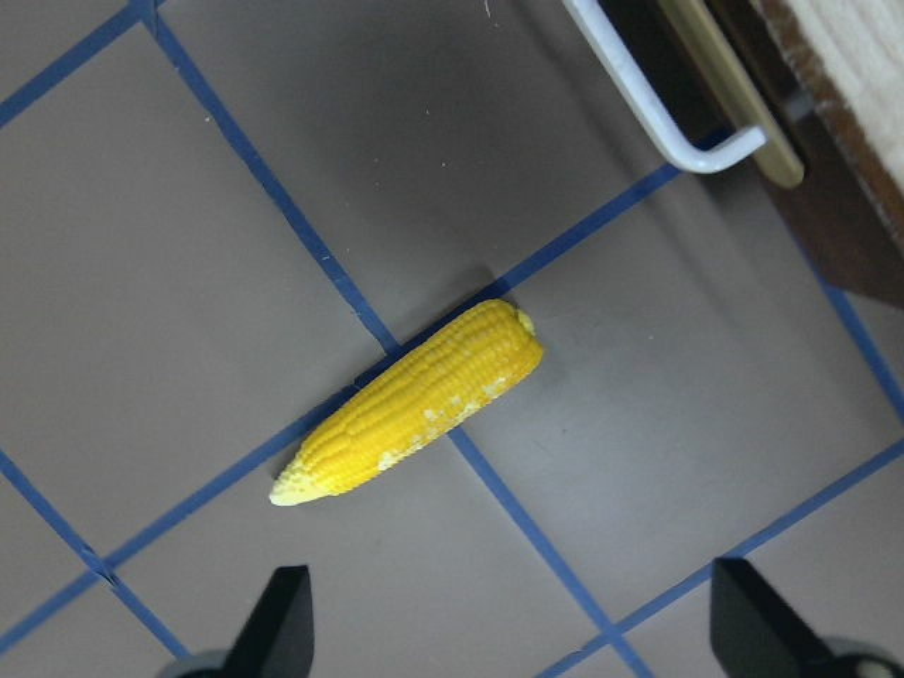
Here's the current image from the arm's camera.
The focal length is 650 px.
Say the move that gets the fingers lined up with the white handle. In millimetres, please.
Right by 74 millimeters / up by 113 millimeters
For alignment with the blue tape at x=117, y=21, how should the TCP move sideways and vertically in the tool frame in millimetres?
Left by 199 millimeters / up by 209 millimeters
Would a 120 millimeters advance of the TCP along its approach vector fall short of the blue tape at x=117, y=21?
Yes
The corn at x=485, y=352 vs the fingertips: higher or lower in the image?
Higher
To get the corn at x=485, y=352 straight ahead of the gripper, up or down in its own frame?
Up
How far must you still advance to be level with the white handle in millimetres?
93 millimeters
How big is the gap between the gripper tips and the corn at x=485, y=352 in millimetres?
197 millimeters
